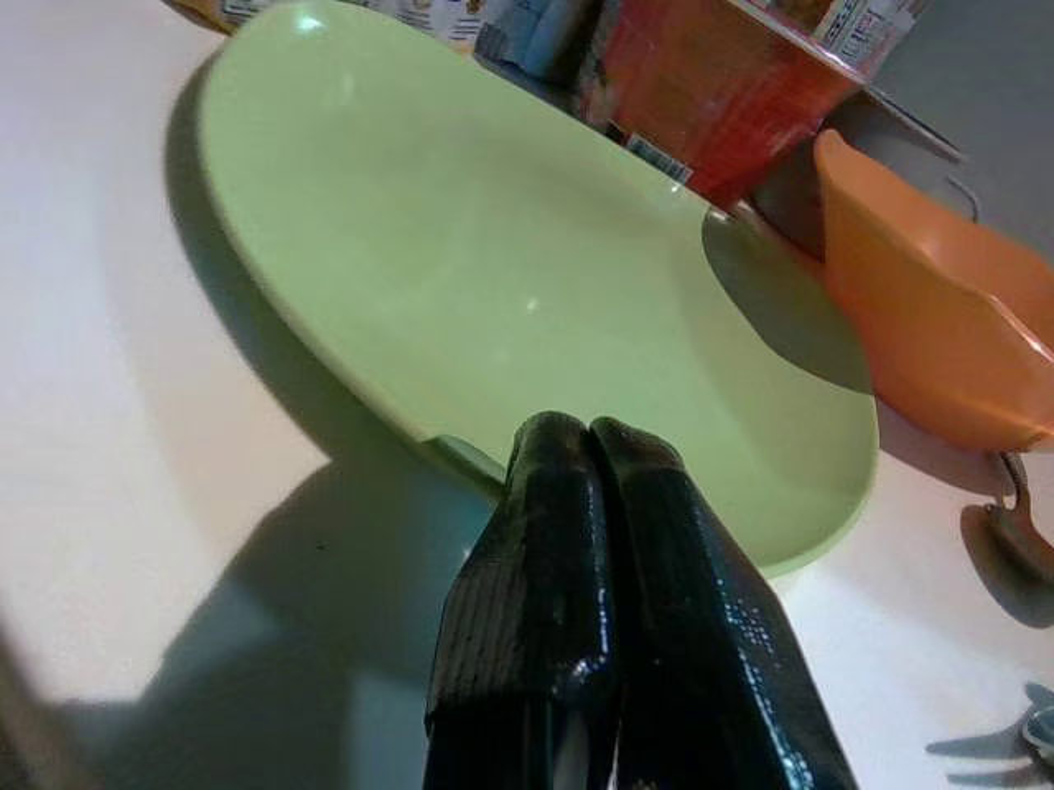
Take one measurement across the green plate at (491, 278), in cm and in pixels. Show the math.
Physical size ≈ 19.5 cm
Edge pixels: (202, 108), (863, 497)
Apparent size = sqrt((863 - 202)^2 + (497 - 108)^2) = 767 px
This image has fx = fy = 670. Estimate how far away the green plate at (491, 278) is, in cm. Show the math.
Distance = focal length * physical size / apparent size = 670 * 19.5 / 767 = 17.0 cm
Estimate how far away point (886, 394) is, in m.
0.252
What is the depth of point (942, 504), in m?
0.220
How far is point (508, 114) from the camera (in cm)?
26.7
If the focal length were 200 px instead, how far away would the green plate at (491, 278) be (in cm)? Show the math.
Distance = focal length * physical size / apparent size = 200 * 19.5 / 767 = 5.1 cm
